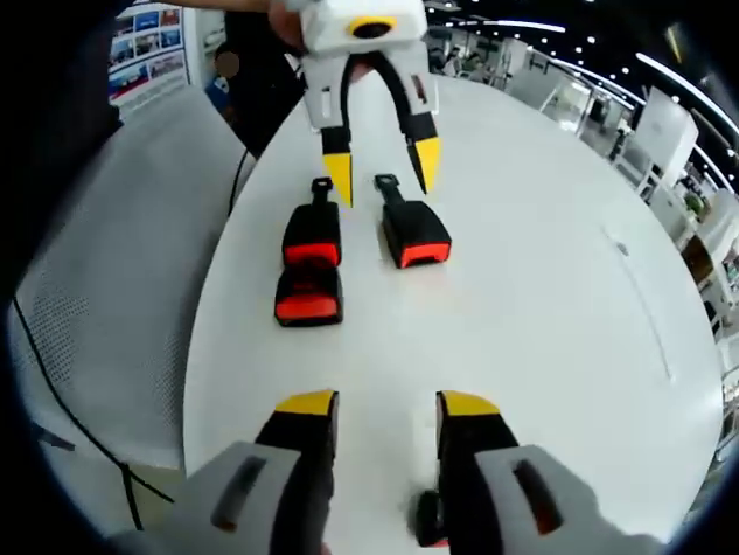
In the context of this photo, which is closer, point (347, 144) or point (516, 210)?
point (347, 144)

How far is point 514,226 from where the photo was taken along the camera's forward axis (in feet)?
0.865

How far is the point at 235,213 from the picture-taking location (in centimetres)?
27.3

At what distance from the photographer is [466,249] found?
0.778 feet

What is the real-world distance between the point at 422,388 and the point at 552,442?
0.417ft

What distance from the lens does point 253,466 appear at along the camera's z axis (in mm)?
51

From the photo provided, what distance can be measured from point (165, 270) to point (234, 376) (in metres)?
0.137

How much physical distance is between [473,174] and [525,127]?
53.7cm

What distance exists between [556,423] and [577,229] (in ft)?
0.955

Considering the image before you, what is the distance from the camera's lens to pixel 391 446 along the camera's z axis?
0.444ft

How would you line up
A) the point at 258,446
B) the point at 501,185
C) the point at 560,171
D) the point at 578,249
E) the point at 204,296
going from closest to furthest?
the point at 258,446 < the point at 204,296 < the point at 578,249 < the point at 501,185 < the point at 560,171

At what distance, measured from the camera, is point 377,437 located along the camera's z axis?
0.458ft

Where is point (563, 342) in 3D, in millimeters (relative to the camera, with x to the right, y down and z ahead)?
(182, 60, 174)

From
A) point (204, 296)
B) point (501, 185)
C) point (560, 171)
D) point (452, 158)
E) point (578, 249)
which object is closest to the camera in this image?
point (204, 296)

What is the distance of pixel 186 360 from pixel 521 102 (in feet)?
5.726

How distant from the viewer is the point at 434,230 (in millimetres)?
209

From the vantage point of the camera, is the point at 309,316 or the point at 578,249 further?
the point at 578,249

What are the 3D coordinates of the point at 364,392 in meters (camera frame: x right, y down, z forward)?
(-0.004, 0.079, 0.159)

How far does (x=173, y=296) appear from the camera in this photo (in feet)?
0.641

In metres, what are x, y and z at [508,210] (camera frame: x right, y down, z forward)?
(0.182, -0.089, 0.282)

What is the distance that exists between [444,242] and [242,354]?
0.629 feet

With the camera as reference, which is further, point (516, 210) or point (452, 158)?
point (452, 158)

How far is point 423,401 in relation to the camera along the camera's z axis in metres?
0.154
